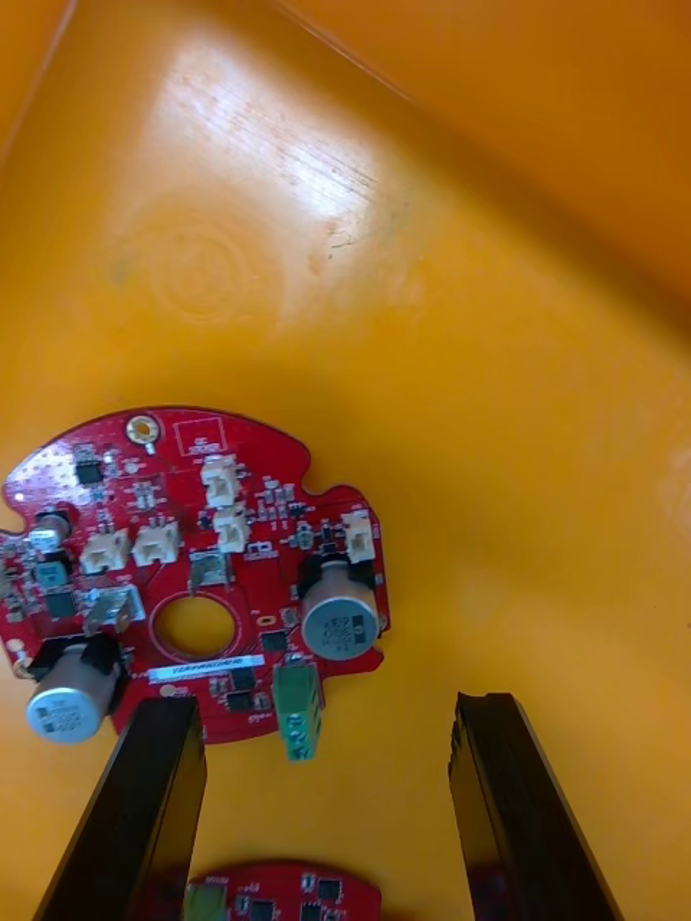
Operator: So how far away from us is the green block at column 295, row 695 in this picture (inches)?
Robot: It's 5.1 inches away.
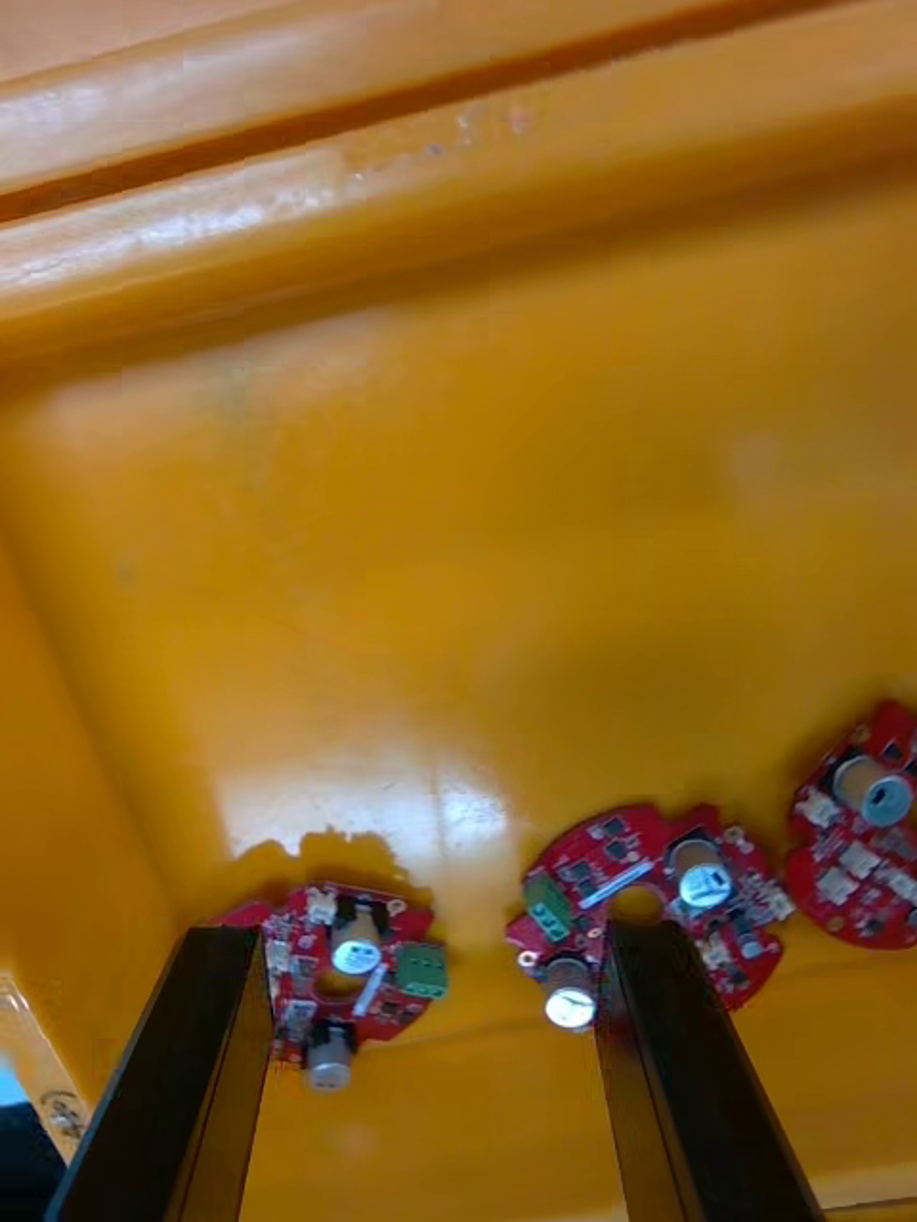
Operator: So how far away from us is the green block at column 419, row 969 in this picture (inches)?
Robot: It's 10.1 inches away.
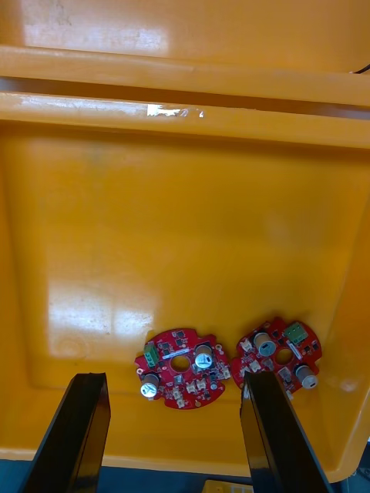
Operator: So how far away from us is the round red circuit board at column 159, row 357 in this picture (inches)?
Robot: It's 11.7 inches away.
